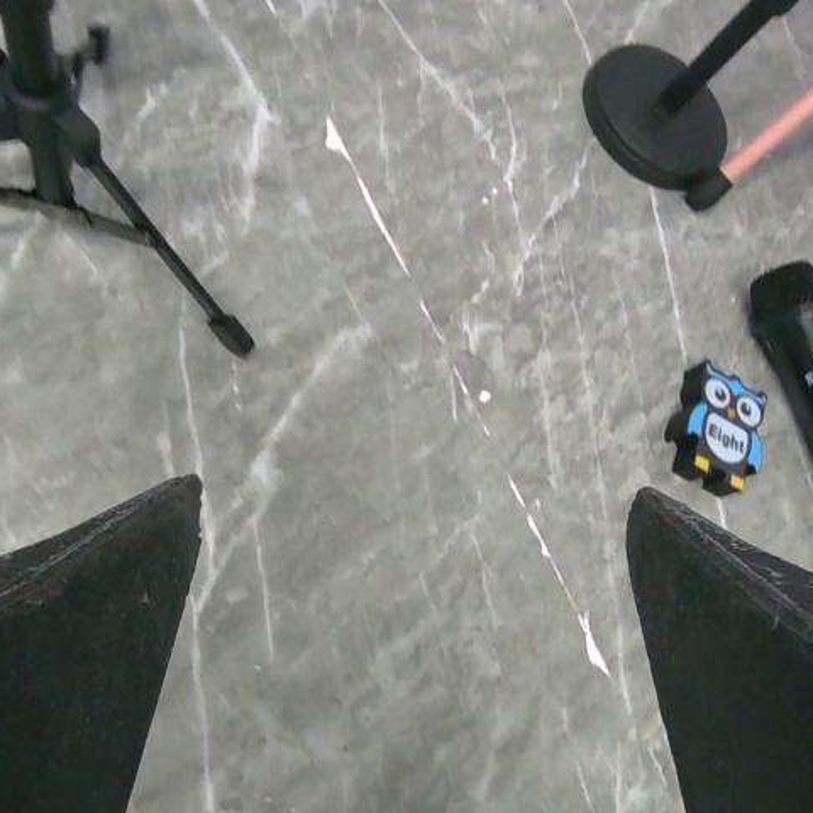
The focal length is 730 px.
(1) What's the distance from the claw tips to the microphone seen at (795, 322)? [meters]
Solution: I estimate 0.369 meters.
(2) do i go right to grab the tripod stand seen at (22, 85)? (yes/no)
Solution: no
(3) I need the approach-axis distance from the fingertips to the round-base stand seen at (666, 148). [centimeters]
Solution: The round-base stand seen at (666, 148): 35.5 centimeters.
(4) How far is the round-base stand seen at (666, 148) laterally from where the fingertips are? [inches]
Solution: My estimate is 5.9 inches right.
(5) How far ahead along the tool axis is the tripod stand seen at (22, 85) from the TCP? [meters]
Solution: 0.159 meters forward.
